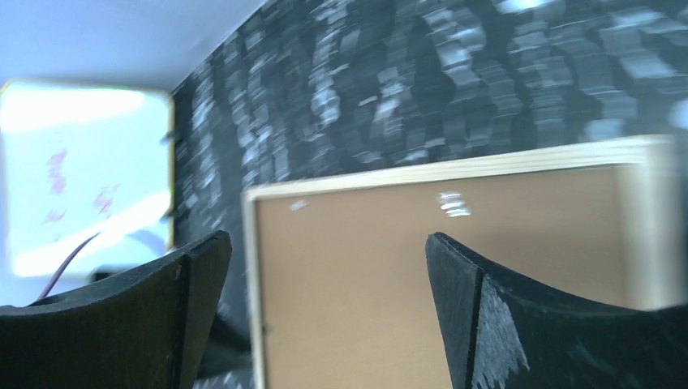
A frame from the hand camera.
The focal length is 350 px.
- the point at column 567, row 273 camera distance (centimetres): 24
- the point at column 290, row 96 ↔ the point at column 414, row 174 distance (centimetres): 21
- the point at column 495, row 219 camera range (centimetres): 27
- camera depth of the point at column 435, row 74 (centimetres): 31
